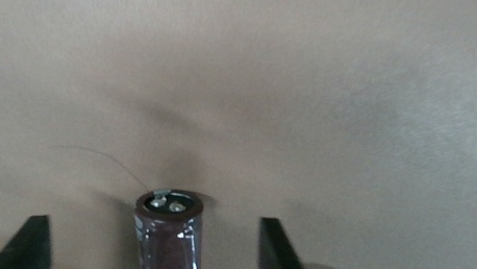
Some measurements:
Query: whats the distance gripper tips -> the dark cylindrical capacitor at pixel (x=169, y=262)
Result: 1.2 cm
